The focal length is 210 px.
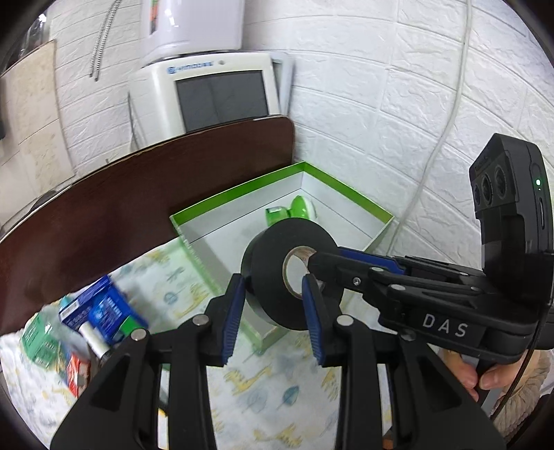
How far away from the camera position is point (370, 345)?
0.200 ft

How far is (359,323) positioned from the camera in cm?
7.4

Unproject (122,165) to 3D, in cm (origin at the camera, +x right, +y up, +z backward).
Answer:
(-18.5, 7.3, -19.5)

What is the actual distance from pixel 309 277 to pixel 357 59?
319mm

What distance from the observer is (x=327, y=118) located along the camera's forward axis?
328 mm

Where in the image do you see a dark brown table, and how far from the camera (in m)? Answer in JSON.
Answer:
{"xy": [139, 194], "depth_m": 0.231}

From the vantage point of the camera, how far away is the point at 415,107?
0.681 ft

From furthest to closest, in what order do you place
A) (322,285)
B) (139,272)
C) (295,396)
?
1. (139,272)
2. (295,396)
3. (322,285)

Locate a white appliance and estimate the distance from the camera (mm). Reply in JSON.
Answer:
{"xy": [215, 93], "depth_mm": 273}

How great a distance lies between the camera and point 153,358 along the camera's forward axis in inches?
2.40

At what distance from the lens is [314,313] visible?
0.087m

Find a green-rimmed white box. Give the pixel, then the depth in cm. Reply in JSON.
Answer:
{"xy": [242, 196], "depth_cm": 35.0}

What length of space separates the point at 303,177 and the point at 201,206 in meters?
0.226

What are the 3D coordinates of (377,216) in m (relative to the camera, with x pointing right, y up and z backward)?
(0.171, 0.017, -0.337)

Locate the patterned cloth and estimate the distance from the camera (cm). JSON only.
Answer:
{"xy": [277, 388], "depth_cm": 18.7}

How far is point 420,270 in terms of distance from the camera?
12.7cm

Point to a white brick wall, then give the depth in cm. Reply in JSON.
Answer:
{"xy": [398, 104], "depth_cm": 22.5}

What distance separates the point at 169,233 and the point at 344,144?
31.9 cm

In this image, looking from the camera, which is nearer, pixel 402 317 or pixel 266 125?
pixel 402 317

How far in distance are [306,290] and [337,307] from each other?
0.024 m

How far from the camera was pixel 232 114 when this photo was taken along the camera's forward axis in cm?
30.6

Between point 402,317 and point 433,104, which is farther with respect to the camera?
point 433,104
